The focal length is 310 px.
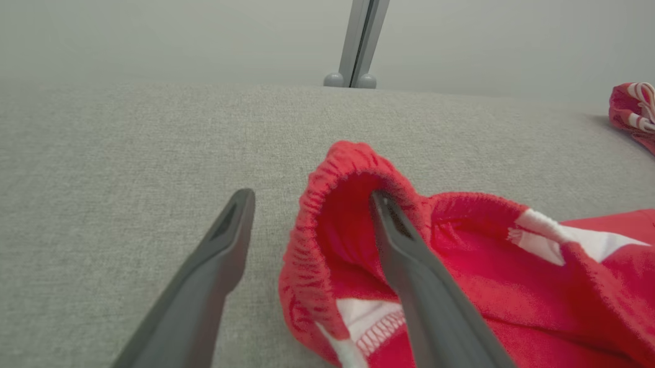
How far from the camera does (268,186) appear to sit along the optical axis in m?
0.194

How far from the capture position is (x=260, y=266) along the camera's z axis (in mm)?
154

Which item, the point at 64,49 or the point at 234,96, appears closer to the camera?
the point at 234,96

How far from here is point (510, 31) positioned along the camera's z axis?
23.34 inches

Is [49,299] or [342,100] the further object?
[342,100]

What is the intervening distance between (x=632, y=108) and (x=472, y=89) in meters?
0.379

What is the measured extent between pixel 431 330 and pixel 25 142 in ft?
0.892

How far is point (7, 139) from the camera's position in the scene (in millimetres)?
196

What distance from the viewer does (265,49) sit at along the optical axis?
54.5 cm

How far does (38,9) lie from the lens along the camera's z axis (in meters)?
0.442

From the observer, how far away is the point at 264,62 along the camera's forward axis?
22.20 inches

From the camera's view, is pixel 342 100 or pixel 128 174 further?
pixel 342 100

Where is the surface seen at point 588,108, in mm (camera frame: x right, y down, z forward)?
(346, -101, 396)

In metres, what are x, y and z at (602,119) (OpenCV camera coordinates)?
(0.341, -0.080, 0.369)

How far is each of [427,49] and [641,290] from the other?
0.557 m

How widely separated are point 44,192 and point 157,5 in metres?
0.433

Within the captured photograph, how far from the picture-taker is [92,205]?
0.545 feet

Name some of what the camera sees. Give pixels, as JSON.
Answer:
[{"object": "elastic waistband", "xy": [305, 230]}]
